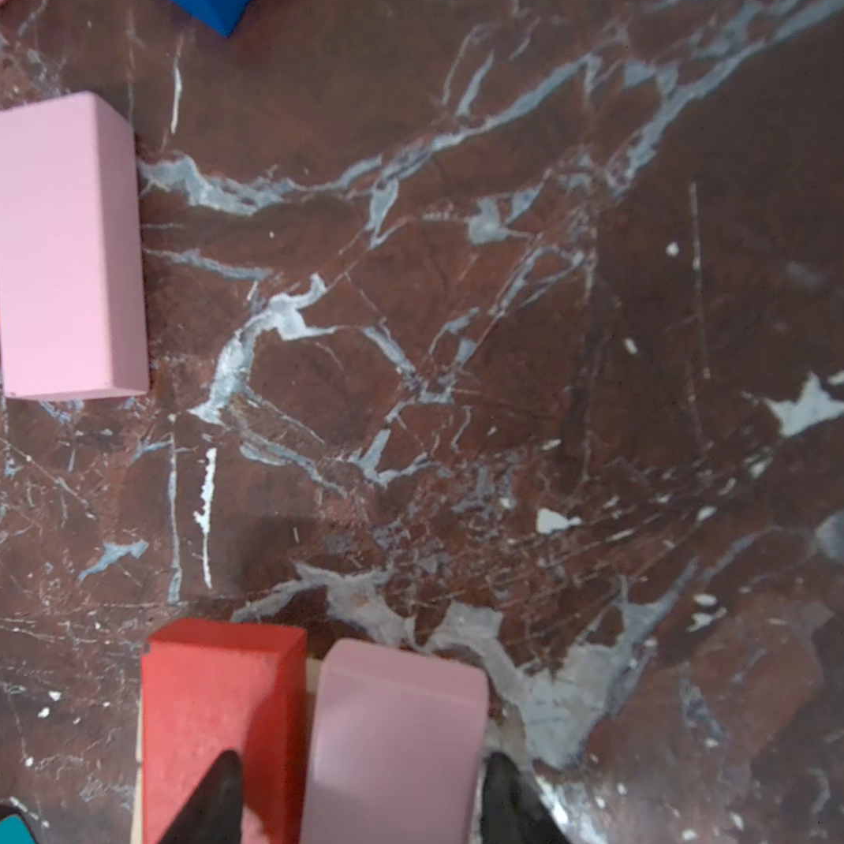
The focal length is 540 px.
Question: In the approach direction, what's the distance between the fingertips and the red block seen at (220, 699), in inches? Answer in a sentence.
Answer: The along-axis distance from the fingertips to the red block seen at (220, 699) works out to 0.4 inches.

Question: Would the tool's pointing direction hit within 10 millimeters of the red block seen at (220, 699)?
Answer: no

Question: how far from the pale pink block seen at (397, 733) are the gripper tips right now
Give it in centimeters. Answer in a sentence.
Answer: The pale pink block seen at (397, 733) sits 1.1 centimeters from the gripper's fingertips.

